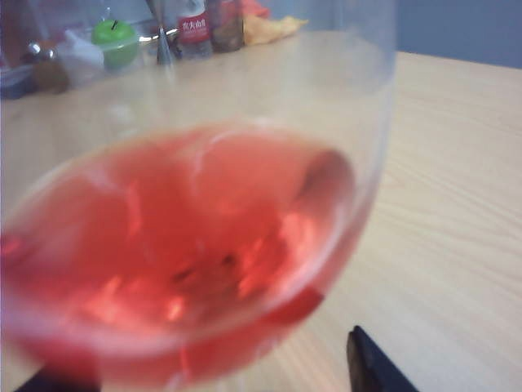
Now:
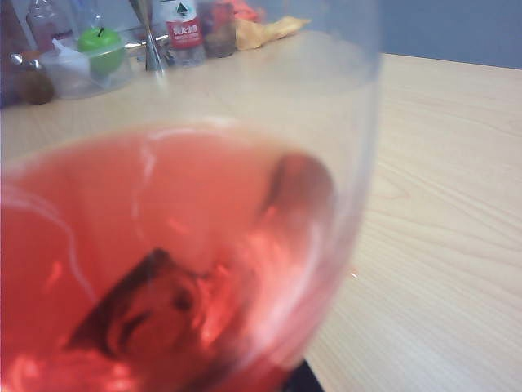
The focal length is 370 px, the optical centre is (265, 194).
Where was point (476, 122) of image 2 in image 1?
[472, 119]
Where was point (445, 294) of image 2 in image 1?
[435, 272]
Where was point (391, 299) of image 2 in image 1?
[387, 275]
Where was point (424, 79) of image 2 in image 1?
[424, 77]
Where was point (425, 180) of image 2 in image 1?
[421, 172]
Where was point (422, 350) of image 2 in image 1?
[413, 318]
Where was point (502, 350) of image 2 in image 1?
[482, 319]
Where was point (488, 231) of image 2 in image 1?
[476, 218]
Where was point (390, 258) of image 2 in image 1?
[387, 241]
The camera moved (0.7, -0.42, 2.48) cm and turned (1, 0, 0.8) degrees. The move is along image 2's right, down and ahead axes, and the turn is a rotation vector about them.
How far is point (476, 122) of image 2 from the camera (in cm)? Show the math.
In image 1: (472, 119)
Lens distortion: small
Without the rotation = (472, 119) rotated by (-1, 0, -0.8) degrees = (470, 123)
Shift in x = 470 − 476 = -6 px, too small to triangulate
Depth by eye ≈ 37.9 cm
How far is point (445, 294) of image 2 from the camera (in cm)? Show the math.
In image 1: (435, 272)
Lens distortion: small
Without the rotation = (435, 272) rotated by (-1, 0, -0.8) degrees = (437, 276)
Shift in y = 276 − 294 = -18 px
Pixels from centre = 276 − 194 = 82 px
Depth = (focal length × move down − pixels from centre × move ahead) ÷ shift = (370 × (-0.42) − 82 × 2.48) ÷ (-18) = (-155.4 − 203.36) ÷ (-18) = -358.76 ÷ (-18) = 19.9 cm
